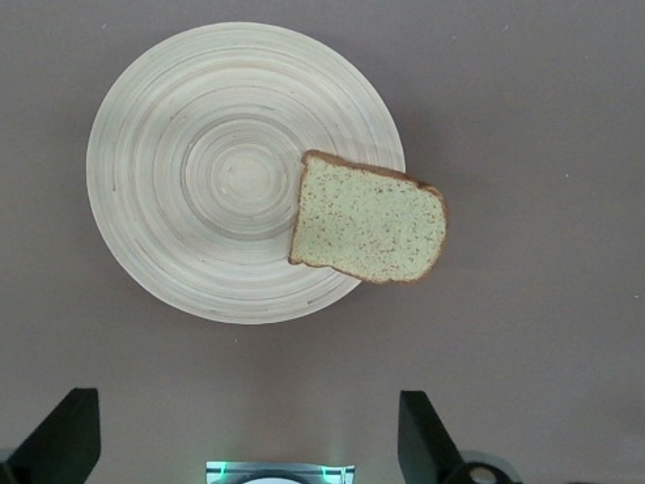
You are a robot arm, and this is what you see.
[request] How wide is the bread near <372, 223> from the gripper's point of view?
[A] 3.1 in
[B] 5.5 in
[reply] [B] 5.5 in
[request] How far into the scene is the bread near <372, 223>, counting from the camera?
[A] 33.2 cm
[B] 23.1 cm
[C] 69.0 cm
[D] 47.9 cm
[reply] [D] 47.9 cm
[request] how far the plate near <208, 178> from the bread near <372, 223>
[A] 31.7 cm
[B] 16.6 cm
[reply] [B] 16.6 cm
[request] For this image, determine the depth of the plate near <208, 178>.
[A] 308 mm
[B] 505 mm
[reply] [B] 505 mm
